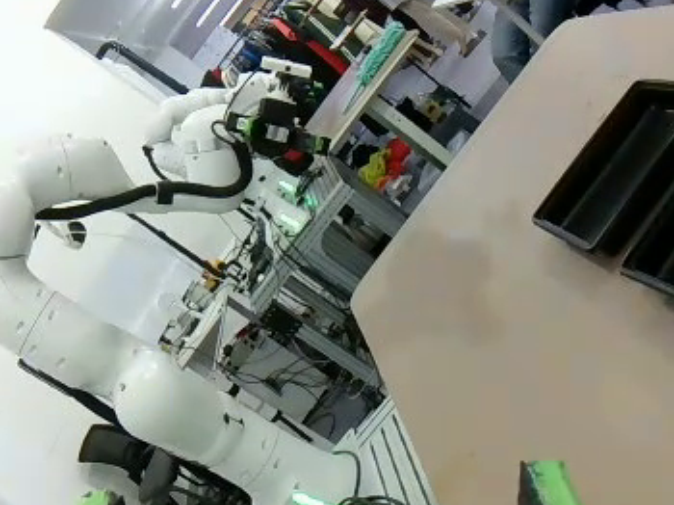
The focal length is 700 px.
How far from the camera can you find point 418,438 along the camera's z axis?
67.9 centimetres

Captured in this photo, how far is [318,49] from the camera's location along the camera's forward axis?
12.833ft

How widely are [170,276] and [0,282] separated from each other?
1.919 m

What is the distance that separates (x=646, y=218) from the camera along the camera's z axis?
0.564m

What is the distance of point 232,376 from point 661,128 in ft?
9.502

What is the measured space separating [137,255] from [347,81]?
46.30 inches

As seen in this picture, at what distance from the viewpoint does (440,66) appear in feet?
18.422

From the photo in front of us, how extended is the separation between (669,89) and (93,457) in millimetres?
3731

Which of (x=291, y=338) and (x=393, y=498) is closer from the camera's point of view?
(x=393, y=498)

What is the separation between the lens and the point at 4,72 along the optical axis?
12.720 ft

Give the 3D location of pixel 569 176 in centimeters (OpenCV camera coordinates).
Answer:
(23.3, -7.9, 67.6)

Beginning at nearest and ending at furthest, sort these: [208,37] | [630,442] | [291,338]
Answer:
[630,442] < [291,338] < [208,37]

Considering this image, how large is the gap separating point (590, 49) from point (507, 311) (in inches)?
17.68

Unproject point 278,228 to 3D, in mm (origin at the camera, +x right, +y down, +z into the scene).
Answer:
(-223, -92, 2641)

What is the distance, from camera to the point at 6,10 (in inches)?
148.24

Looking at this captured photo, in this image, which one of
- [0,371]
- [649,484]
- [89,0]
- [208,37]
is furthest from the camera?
[208,37]

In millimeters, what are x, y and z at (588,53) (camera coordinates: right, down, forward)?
(346, -282, 904)

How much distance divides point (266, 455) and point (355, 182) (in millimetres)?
1948

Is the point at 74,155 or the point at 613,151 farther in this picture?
the point at 74,155

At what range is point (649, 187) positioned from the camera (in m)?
0.558

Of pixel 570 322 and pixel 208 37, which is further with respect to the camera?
pixel 208 37

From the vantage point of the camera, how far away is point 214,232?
3623 millimetres

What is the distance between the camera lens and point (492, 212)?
2.841 ft
